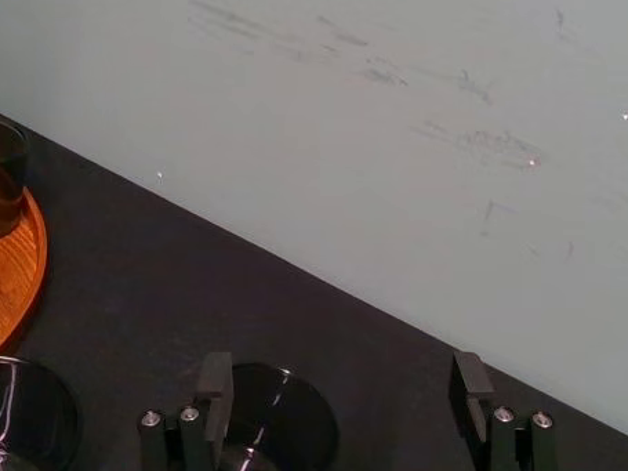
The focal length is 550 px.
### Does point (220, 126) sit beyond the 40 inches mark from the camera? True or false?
False.

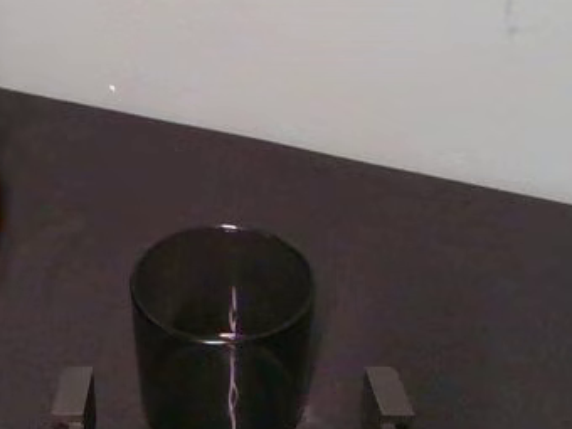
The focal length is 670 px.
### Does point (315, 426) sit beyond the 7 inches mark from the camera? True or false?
True.

